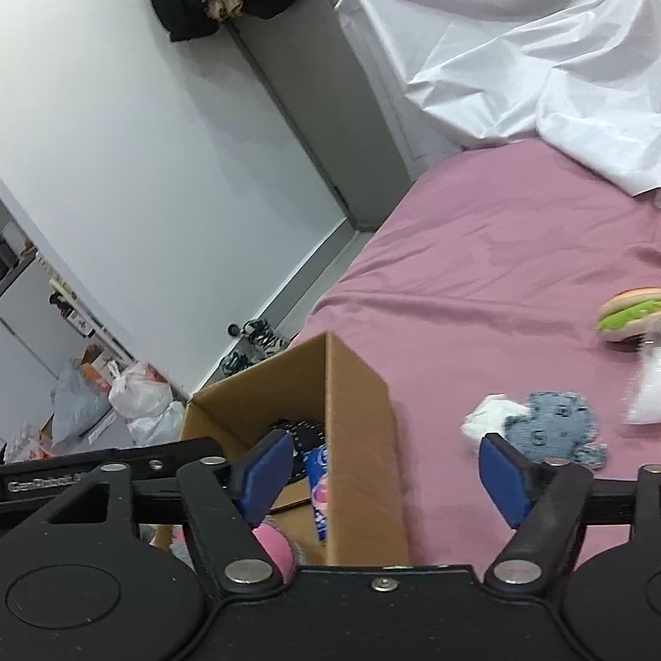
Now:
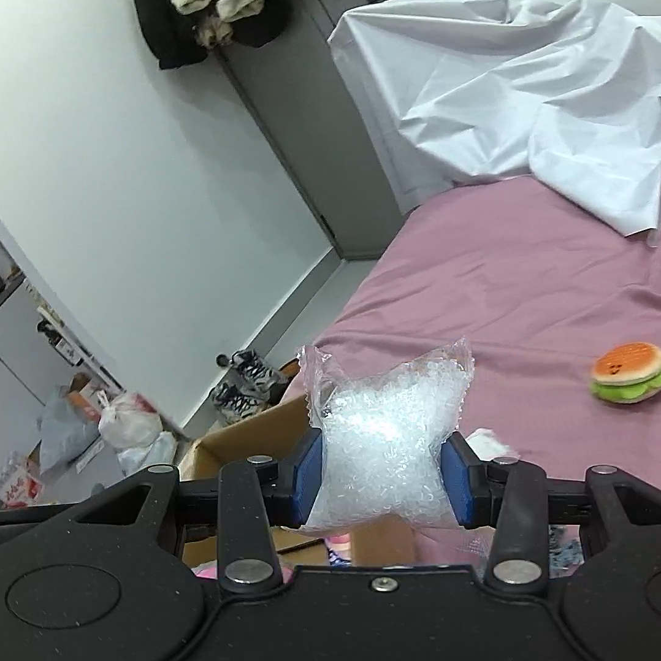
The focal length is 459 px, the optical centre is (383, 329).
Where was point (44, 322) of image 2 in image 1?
[56, 294]
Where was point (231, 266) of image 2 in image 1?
[243, 236]
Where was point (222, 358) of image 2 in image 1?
[233, 327]
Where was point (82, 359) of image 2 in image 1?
[94, 330]
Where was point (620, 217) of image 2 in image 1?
[628, 176]
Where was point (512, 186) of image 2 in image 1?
[520, 149]
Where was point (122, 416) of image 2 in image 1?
[132, 386]
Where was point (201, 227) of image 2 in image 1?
[213, 197]
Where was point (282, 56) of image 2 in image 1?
[294, 27]
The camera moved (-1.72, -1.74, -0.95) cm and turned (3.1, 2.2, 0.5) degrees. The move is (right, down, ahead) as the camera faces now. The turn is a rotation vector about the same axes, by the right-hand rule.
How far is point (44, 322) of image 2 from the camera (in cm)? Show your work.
Same point in image 1: (56, 294)
Lens distortion: too large to triangulate
Depth ≈ 125.8 cm
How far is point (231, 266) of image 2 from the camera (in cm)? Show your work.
Same point in image 1: (243, 236)
Lens distortion: too large to triangulate
Depth ≈ 146.3 cm
